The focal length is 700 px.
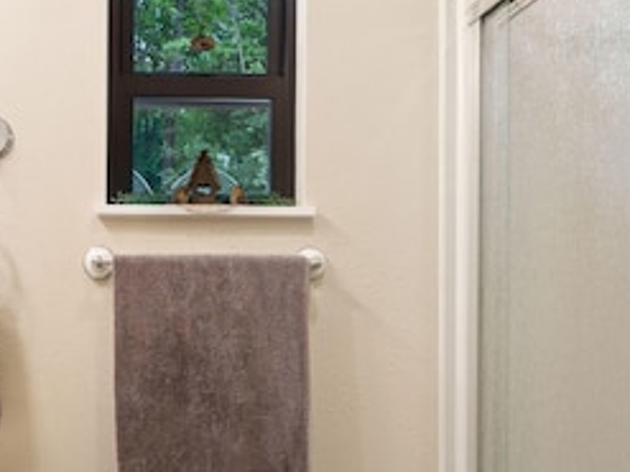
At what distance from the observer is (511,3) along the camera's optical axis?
1.34 m

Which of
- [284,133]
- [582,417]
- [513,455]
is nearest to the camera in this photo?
[582,417]

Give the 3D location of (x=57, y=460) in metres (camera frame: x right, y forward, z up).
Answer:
(-0.51, 1.28, -0.44)

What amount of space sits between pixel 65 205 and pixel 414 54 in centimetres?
76

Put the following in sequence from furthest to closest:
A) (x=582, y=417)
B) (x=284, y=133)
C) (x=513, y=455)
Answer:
(x=284, y=133)
(x=513, y=455)
(x=582, y=417)

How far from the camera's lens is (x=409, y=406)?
4.78 ft

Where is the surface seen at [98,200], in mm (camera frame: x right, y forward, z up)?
(-430, 1329, 70)

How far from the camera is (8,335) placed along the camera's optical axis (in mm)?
1273

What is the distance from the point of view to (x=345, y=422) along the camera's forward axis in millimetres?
1424

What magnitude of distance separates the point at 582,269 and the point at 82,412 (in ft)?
2.95

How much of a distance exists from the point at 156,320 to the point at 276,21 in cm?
72

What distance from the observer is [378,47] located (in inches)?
58.5

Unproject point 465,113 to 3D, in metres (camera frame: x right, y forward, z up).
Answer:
(0.27, 1.47, 0.23)

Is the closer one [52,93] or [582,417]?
[582,417]

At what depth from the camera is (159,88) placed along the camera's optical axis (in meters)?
1.49

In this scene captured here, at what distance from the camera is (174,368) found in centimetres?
129

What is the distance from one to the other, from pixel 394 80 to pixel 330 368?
589mm

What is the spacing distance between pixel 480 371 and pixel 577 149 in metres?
0.49

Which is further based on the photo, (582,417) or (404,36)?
(404,36)

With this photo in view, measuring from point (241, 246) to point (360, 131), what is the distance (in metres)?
0.33

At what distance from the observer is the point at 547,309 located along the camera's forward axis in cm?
121

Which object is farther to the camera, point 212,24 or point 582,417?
point 212,24

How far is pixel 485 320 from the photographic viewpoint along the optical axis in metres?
1.43
